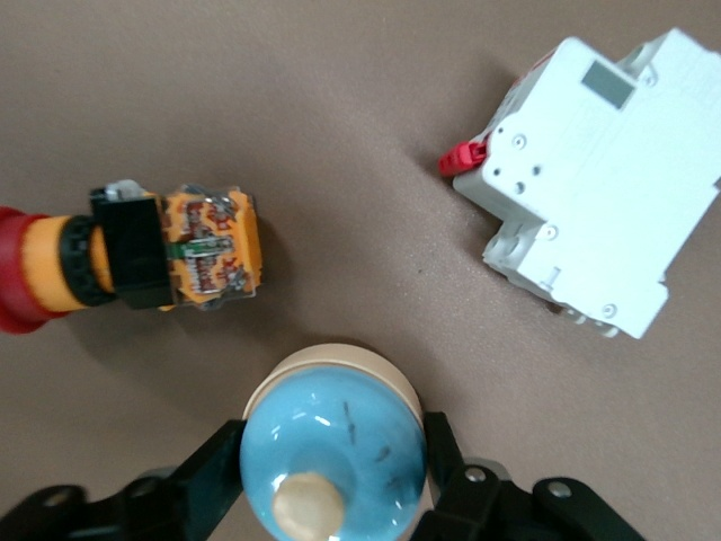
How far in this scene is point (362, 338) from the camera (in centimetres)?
15.8

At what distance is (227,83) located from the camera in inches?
5.75

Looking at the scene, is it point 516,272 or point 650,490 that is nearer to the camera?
point 516,272

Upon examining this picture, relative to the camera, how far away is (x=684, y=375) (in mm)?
163

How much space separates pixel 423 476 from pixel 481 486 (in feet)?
0.10

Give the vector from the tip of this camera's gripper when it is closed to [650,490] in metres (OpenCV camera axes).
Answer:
(0.123, 0.026, 0.005)

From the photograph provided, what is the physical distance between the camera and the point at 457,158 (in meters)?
0.12

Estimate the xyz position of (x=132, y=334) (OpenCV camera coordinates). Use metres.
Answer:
(-0.083, 0.022, 0.155)

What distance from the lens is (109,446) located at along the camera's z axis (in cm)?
16.0

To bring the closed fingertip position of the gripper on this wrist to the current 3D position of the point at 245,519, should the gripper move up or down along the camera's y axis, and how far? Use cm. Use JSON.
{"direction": "down", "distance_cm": 3.4}

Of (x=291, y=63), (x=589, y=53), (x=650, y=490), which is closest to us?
(x=589, y=53)

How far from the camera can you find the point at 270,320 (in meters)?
0.16

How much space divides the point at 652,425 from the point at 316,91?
0.18m

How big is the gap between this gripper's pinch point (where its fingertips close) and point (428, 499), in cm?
4.5

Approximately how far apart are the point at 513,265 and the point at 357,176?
6.1 centimetres

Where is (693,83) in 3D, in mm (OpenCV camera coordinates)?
(89, -51, 117)

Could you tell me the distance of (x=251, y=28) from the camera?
0.473 ft

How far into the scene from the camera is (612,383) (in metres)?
0.16

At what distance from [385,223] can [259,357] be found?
0.217ft

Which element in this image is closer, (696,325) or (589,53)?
(589,53)

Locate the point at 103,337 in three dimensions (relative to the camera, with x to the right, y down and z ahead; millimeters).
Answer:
(-93, 23, 155)

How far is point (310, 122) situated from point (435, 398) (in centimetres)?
10.9

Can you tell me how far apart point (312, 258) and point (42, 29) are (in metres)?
0.12

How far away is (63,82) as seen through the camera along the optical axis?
0.473 ft

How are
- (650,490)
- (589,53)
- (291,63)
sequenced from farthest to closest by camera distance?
(650,490), (291,63), (589,53)

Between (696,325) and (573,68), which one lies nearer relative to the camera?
(573,68)

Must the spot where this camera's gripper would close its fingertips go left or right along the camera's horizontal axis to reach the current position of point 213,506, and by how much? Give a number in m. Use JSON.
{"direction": "left", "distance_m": 0.031}
